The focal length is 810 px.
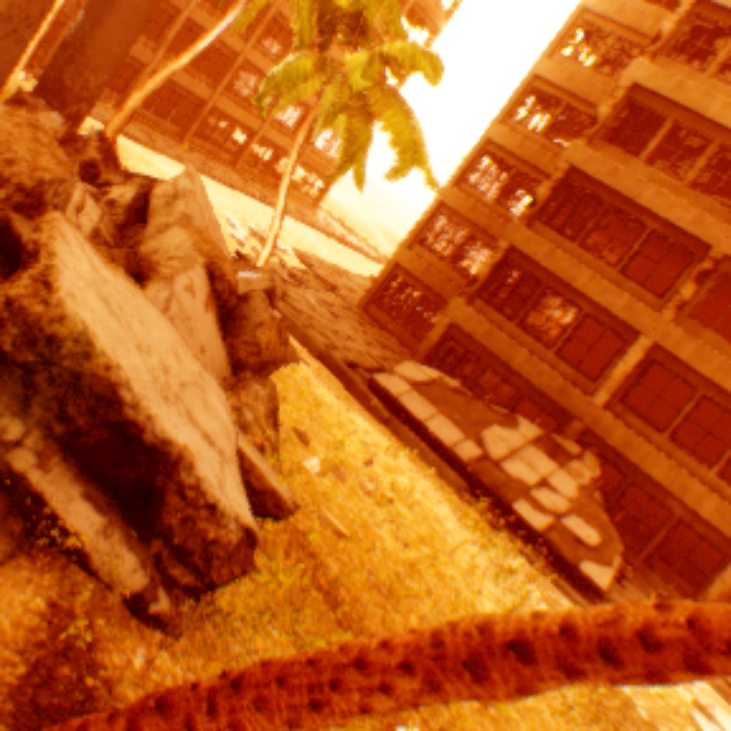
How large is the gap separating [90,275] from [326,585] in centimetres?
499

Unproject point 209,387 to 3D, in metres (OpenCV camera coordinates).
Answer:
(-1.64, 0.18, 8.33)

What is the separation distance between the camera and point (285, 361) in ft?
55.9

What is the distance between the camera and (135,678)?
613 centimetres

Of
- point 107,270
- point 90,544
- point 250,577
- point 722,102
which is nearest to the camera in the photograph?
point 90,544

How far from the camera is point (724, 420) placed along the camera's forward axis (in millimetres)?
37302

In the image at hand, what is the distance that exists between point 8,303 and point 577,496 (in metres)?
18.6

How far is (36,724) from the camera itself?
17.5 feet

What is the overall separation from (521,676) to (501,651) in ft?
0.45

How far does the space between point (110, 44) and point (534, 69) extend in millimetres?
17413

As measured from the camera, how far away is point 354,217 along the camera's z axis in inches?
2954

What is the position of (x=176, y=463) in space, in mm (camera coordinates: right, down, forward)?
(-1596, 766, 6778)

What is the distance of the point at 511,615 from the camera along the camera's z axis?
14.9 feet

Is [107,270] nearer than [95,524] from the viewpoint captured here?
No

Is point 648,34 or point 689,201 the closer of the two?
point 689,201

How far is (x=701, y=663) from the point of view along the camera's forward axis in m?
4.21

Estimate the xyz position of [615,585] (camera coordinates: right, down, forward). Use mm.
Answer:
(5888, 5094, 22323)

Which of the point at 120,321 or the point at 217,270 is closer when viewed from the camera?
the point at 120,321

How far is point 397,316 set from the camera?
120 feet

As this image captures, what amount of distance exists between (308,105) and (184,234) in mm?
37565

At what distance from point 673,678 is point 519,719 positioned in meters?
8.83

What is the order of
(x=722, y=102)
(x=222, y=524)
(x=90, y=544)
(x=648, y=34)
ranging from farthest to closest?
(x=648, y=34)
(x=722, y=102)
(x=222, y=524)
(x=90, y=544)

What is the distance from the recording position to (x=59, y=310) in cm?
612
